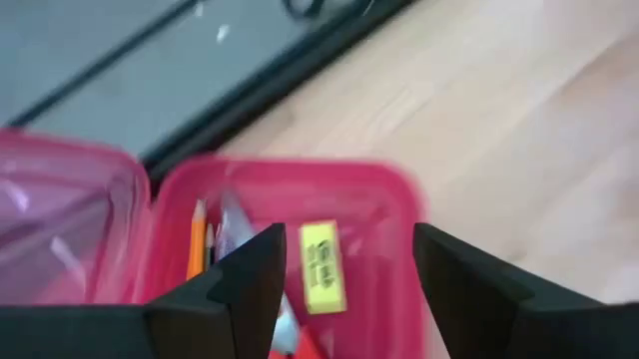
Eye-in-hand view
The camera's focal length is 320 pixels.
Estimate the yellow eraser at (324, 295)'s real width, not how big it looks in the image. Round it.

0.02m.

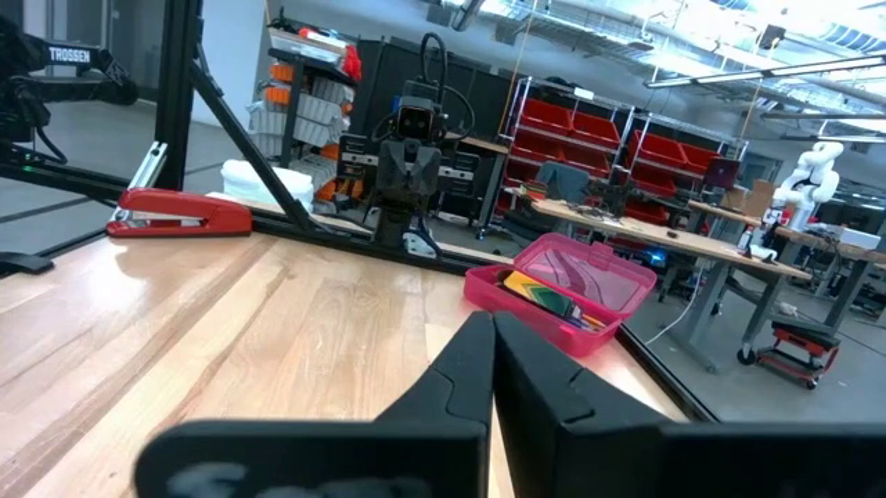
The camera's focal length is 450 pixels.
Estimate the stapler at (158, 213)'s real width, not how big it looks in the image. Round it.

0.06m.

